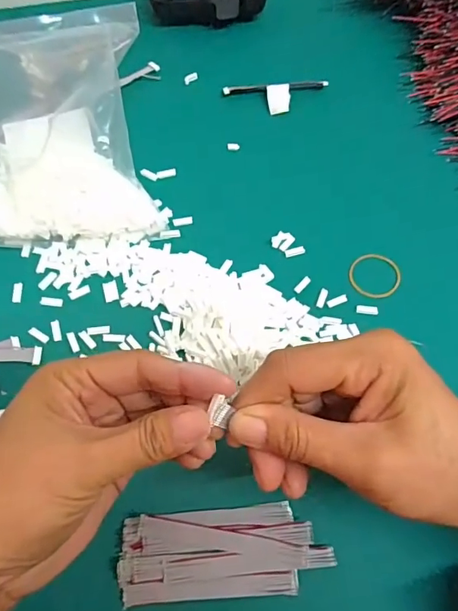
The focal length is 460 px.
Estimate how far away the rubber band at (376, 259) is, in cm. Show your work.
Opposite edges: (348, 276), (401, 276)
Actual span: about 3.7 cm
Span in the image = 401 - 348 = 53 px
Distance = focal length * actual span / span in the image = 460 * 3.7 / 53 = 32.1 cm
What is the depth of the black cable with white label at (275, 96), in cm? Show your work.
Opposite edges: (222, 93), (328, 86)
Actual span: about 9.0 cm
Span in the image = sqrt((328 - 222)^2 + (93 - 86)^2) = 106 px
Distance = focal length * actual span / span in the image = 460 * 9.0 / 106 = 39.1 cm
